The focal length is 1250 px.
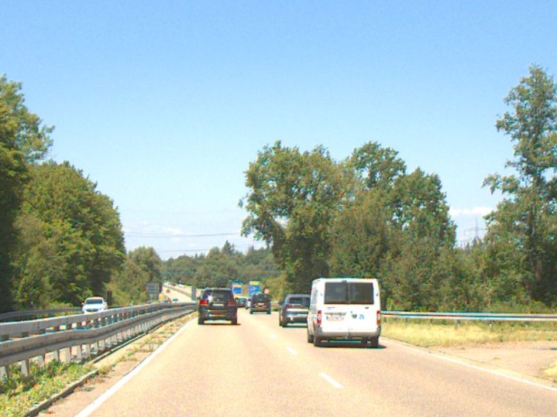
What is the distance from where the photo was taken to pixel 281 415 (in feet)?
50.3

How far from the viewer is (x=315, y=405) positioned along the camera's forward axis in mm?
17138

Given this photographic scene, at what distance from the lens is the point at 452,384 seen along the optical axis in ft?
71.3

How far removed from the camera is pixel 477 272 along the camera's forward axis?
75296 millimetres

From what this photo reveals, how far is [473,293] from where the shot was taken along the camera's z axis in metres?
73.9

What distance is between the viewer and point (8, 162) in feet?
252

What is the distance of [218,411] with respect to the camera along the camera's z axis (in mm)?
15919

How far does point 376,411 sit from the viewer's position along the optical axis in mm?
16184

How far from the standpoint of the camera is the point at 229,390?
777 inches
